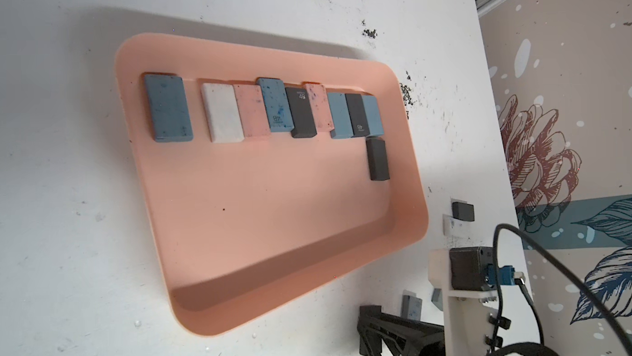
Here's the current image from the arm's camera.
To slide the blue-stained grey eraser at (166,92) toward the blue eraser at (281,123), which way should I push it, left or right, from the camera's view?

right

Which would be the incorrect pick if the instruction was 'take the one on the right in this view', the blue eraser at (281,123) or the blue-stained grey eraser at (166,92)?

the blue-stained grey eraser

